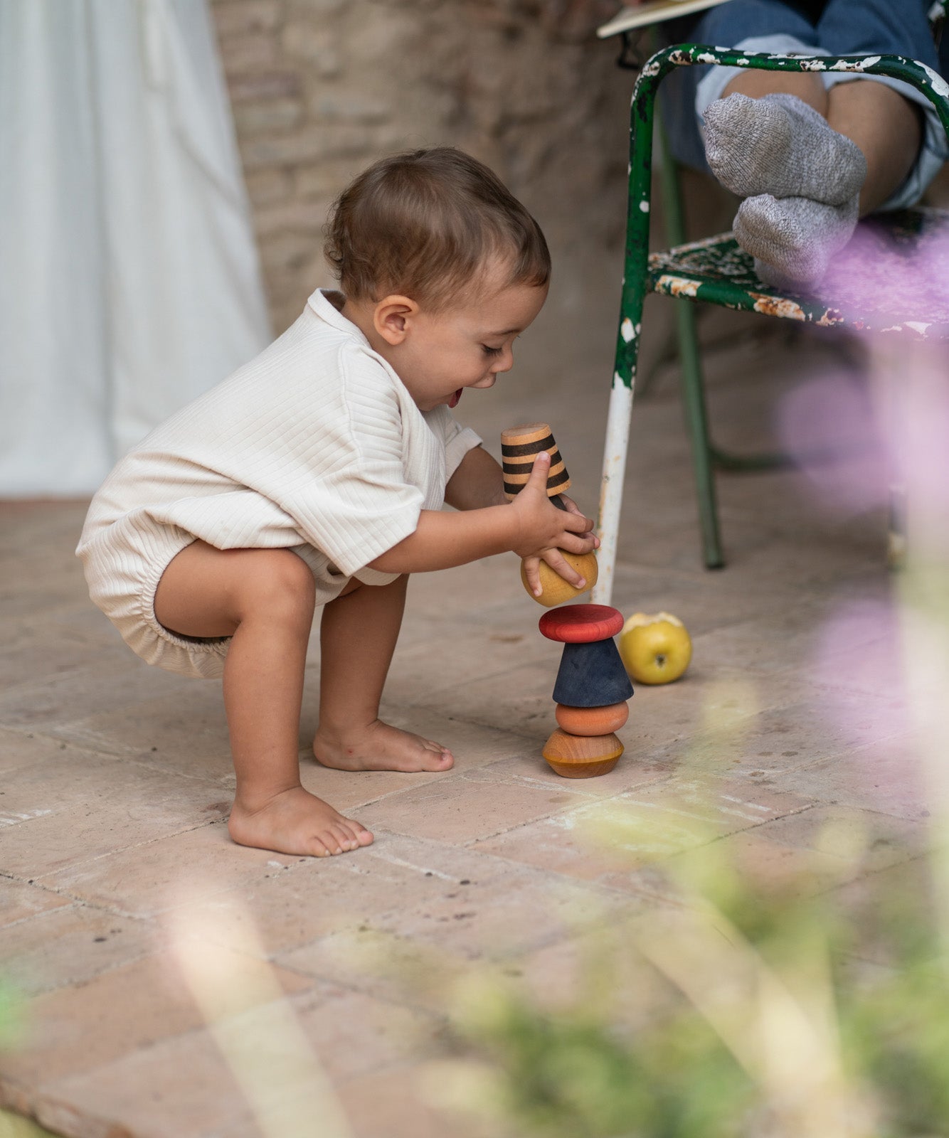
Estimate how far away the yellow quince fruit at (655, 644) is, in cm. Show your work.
Edge pixels: (618, 648), (692, 648)
Physical size ≈ 6.0 cm
Size in pixels = 692 - 618 = 74 px
Focal length ≈ 3700 px
Depth = focal length · physical size / size in pixels = 3700 · 6.0 / 74 = 300.0 cm
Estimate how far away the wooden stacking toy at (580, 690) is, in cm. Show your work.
Edge pixels: (585, 604), (589, 777)
Physical size ≈ 13.1 cm
Size in pixels = √((589 - 585)² + (777 - 604)²) = 173 px
Depth = focal length · physical size / size in pixels = 3700 · 13.1 / 173 = 280.2 cm
